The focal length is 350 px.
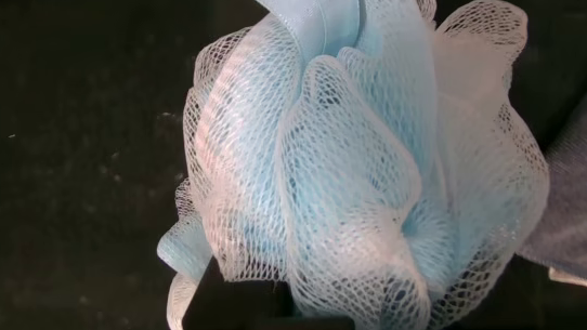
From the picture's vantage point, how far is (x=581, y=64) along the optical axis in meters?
0.14

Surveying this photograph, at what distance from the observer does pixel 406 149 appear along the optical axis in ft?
0.24

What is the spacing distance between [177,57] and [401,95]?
111 mm

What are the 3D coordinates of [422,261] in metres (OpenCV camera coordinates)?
(0.026, 0.019, 0.070)

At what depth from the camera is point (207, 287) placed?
7.5 centimetres

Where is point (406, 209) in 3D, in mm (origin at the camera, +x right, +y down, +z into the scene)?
(23, 9, 69)

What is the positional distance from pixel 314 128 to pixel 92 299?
19.9 cm

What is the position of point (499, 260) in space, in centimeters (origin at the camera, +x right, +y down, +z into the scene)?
(4.3, 2.0, 7.1)

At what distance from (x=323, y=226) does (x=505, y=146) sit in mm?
43

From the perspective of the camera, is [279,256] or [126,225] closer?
[279,256]

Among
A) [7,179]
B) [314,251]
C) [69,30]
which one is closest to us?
[314,251]

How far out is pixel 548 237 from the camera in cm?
16.1

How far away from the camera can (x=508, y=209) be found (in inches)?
2.81

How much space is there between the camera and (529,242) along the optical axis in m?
0.16

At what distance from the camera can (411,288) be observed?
0.219 feet

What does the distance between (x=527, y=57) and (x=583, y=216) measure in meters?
0.08

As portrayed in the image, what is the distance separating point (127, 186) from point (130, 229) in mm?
26

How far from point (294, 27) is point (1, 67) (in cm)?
15.1

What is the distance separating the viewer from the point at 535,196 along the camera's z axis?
7.2 cm

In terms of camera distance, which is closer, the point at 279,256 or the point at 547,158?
the point at 279,256

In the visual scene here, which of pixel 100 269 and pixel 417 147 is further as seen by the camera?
pixel 100 269

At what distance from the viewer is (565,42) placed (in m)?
0.14

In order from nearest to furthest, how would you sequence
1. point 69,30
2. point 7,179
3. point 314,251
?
point 314,251 < point 69,30 < point 7,179
